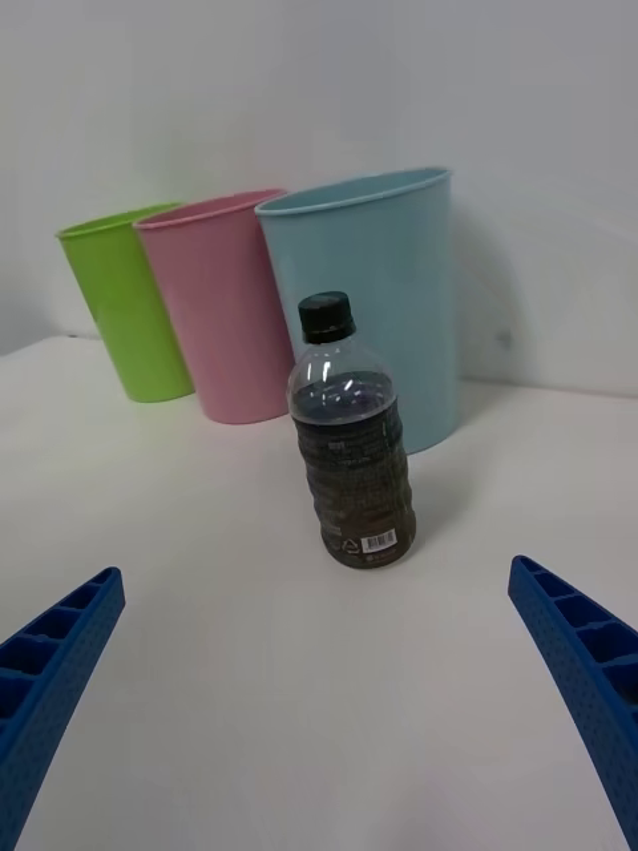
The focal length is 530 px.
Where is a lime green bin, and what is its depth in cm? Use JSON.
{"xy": [125, 302], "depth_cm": 62.0}
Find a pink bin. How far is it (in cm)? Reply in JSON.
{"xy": [225, 306], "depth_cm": 52.0}
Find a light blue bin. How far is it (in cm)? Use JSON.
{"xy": [374, 299], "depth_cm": 40.3}
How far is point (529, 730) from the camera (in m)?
0.252
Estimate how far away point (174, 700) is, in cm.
30.4
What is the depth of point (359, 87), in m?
0.490
